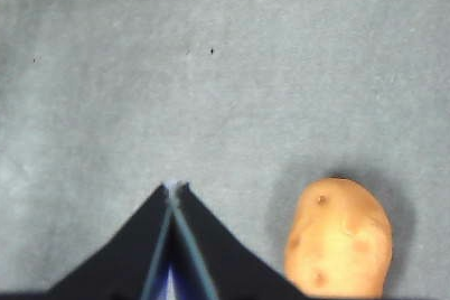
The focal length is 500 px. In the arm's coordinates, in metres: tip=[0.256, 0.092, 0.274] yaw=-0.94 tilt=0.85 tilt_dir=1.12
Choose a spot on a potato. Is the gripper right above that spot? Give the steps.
Potato: at (338, 250)
Going straight down, the gripper lands at: (338, 249)
Offset right in the picture ~ 0.000 m
Offset up in the picture ~ -0.001 m
Picture right, in the arm's axes = (cos(yaw), sin(yaw)) = (cos(-0.94), sin(-0.94)) = (0.590, -0.808)
Picture up, in the arm's axes = (-sin(yaw), cos(yaw)) = (0.808, 0.590)
Move = offset right * picture right + offset up * picture up = 0.000 * (0.590, -0.808) + (-0.001) * (0.808, 0.590) = (-0.001, -0.001) m
Goal = tip + move = (0.256, 0.092) + (-0.001, -0.001) = (0.255, 0.091) m
Length of the move = sqrt((-0.001)**2 + (-0.001)**2) = 0.001 m
Lined up (within 0.02 m)? 0.001 < 0.02, so yes
